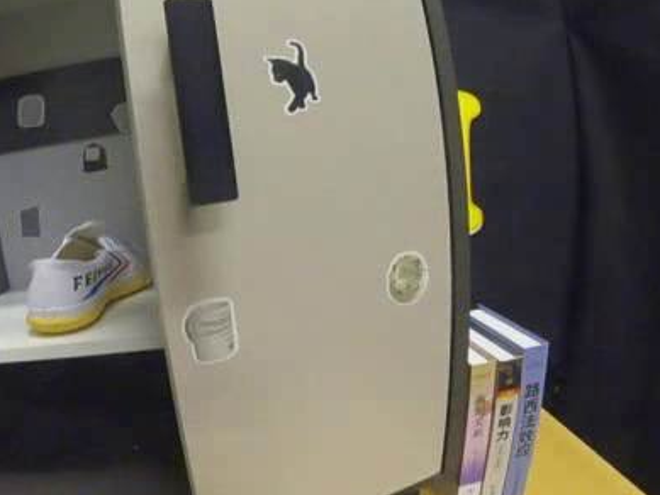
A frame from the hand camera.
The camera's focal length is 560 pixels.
Judging by eye, the spot at pixel (x=77, y=424) is 0.61 metres from the camera.
Depth comparison of the spot at pixel (x=301, y=209) and the spot at pixel (x=536, y=41): the farther is the spot at pixel (x=536, y=41).
Of the two, the spot at pixel (x=409, y=194) and the spot at pixel (x=542, y=280), the one nearest the camera is the spot at pixel (x=409, y=194).
Of the spot at pixel (x=211, y=129) and the spot at pixel (x=165, y=487), the camera is closer to the spot at pixel (x=211, y=129).
The Euclidean distance from the spot at pixel (x=536, y=41) to the spot at pixel (x=542, y=280) measures 0.56 metres.
A straight line from the spot at pixel (x=165, y=487) to the spot at pixel (x=301, y=209) would be 0.36 metres long.
